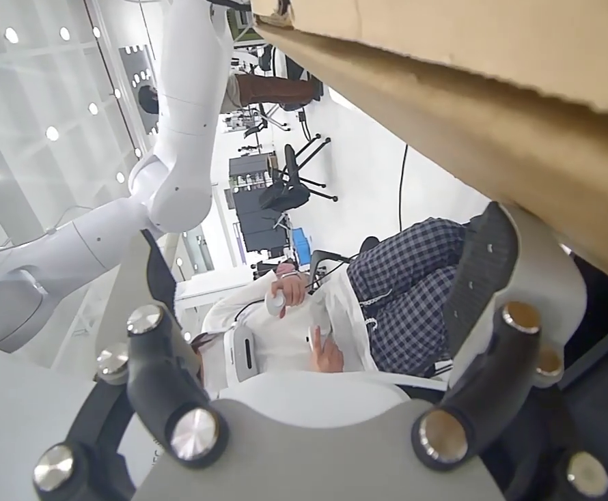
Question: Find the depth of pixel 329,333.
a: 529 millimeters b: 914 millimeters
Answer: b

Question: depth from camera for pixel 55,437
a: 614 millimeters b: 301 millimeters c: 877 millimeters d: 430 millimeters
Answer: b

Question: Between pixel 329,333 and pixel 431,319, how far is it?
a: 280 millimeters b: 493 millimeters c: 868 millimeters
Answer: a

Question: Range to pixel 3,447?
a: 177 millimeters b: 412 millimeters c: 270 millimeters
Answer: c

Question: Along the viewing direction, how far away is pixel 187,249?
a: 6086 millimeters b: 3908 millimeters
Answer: a

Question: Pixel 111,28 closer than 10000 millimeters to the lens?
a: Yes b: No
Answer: a

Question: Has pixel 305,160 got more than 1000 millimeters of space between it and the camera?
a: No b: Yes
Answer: b

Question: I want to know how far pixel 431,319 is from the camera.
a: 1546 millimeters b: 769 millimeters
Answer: b

